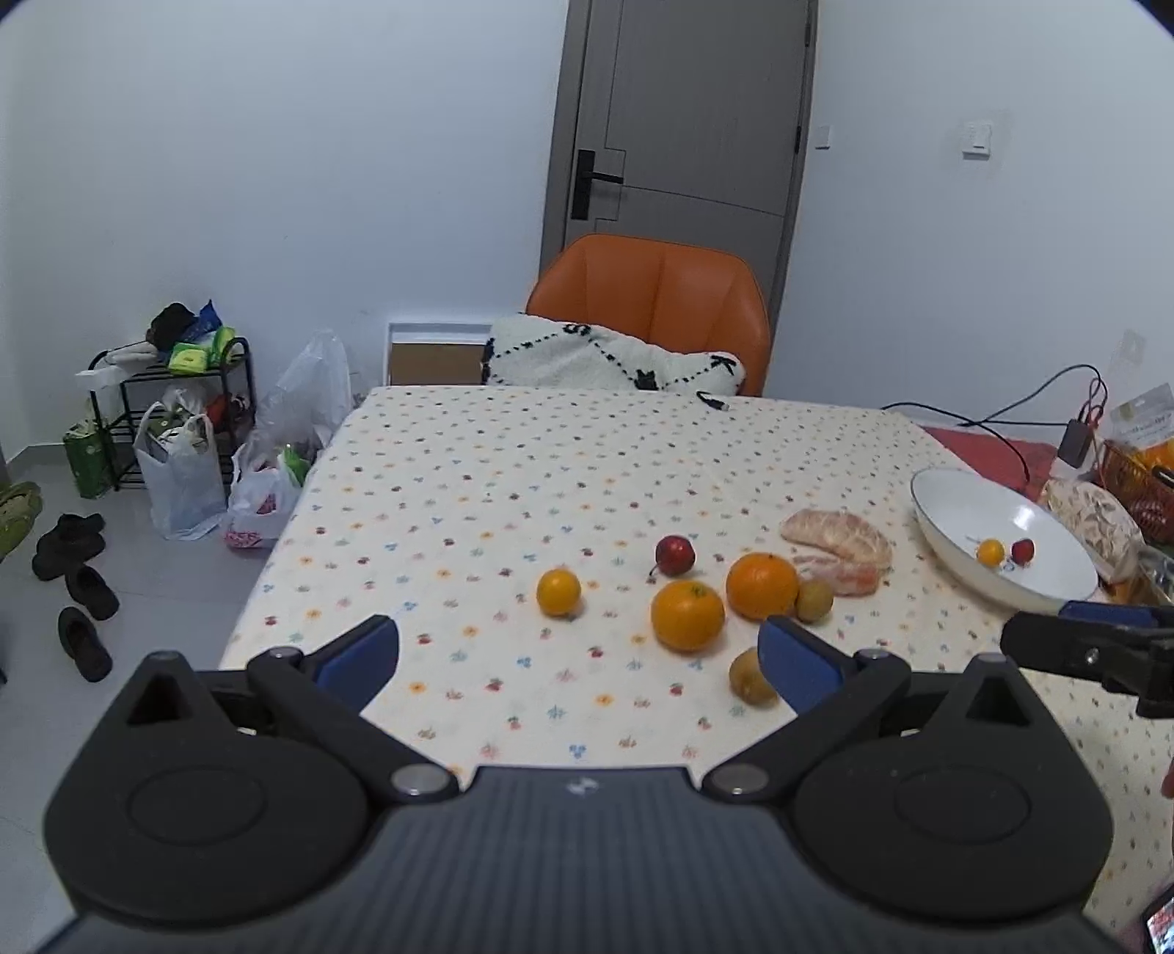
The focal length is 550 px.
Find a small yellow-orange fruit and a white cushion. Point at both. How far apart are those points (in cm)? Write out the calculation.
Small yellow-orange fruit: at (559, 591), depth ≈ 29.2 cm
White cushion: at (608, 359), depth ≈ 96.7 cm
Offset across the image ≈ 29.8 cm
Depth offset = 96.7 - 29.2 = 67.5 cm
Total distance = sqrt(offset across the image^2 + depth offset^2) = sqrt(29.8^2 + 67.5^2) = 73.8 cm
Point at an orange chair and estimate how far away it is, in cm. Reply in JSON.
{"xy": [649, 312], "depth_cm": 107.3}
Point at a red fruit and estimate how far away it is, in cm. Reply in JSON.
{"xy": [674, 554], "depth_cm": 33.3}
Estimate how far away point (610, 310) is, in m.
1.062
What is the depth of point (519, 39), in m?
1.283
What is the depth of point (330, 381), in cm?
147.3
